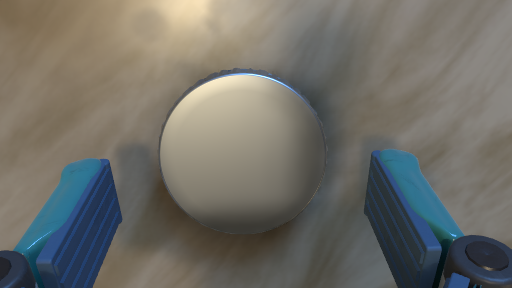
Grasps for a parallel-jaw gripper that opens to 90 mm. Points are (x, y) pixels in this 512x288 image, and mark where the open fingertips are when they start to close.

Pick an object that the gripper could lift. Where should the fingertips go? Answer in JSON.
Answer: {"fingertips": [[135, 145], [350, 152]]}

